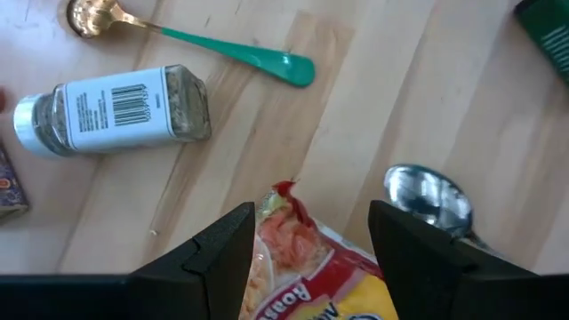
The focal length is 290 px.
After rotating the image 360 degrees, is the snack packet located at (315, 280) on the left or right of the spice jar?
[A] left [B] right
[B]
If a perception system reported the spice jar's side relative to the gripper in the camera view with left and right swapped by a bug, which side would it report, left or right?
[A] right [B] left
[A]
